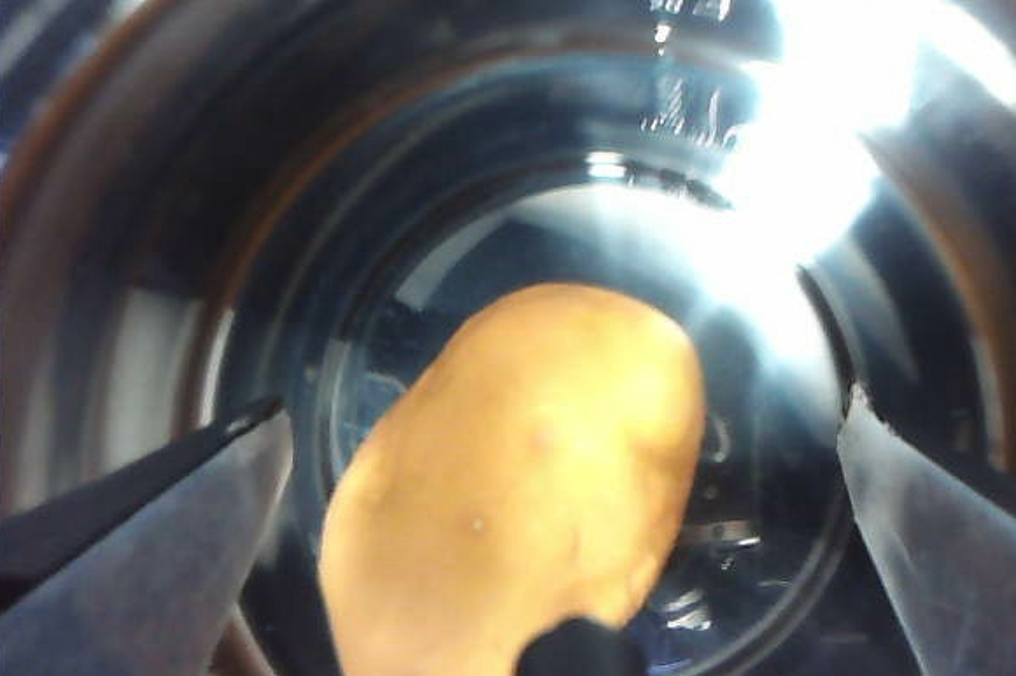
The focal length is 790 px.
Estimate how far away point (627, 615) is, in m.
0.129
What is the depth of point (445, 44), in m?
0.187
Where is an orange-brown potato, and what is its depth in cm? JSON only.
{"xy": [536, 440], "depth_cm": 13.1}
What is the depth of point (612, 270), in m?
0.225
